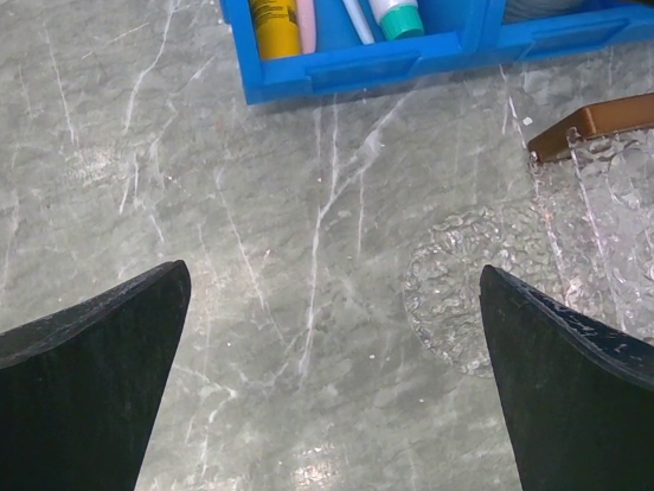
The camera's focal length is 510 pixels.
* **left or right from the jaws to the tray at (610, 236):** Right.
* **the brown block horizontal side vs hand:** Right.
